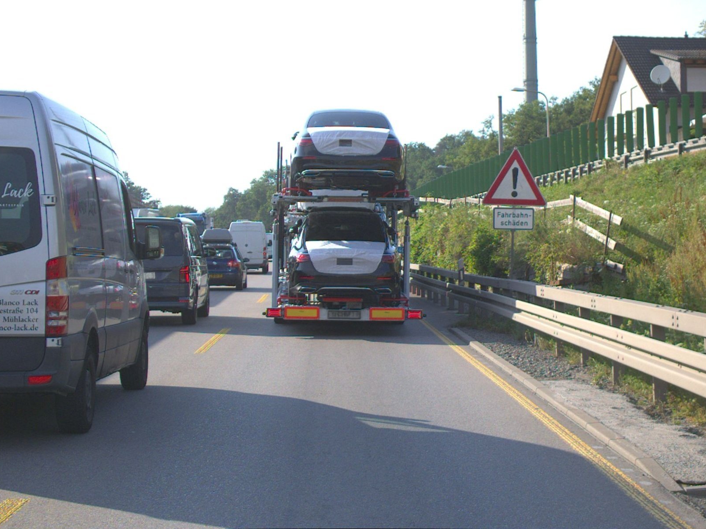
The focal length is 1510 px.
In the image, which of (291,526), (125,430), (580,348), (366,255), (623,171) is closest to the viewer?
(291,526)

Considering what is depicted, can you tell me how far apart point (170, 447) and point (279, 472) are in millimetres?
1451

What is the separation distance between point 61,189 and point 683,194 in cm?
2807

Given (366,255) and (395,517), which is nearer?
(395,517)

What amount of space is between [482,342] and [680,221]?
8445 millimetres

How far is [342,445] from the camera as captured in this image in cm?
1144

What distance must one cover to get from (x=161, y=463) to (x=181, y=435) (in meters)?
1.53

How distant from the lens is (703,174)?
3741 cm

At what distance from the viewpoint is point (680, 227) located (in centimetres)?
2942

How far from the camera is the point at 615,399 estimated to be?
14.1m

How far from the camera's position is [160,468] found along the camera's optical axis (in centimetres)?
1012

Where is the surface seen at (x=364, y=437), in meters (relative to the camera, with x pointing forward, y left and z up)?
(11.96, -0.09, -1.36)

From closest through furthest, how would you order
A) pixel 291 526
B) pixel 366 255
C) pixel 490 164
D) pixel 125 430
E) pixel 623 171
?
pixel 291 526 → pixel 125 430 → pixel 366 255 → pixel 623 171 → pixel 490 164

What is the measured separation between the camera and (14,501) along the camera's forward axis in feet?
29.1

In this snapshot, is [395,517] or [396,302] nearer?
[395,517]

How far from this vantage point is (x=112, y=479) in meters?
9.77

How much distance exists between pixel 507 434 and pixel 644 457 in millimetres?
1861

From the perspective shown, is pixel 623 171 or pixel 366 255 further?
pixel 623 171

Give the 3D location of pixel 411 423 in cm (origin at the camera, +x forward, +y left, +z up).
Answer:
(1282, -50, -134)

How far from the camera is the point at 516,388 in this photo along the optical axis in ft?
52.0

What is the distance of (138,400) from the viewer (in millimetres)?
14604

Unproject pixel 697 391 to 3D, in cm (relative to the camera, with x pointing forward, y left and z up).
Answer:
(1134, -258, -94)

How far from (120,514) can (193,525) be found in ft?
1.68
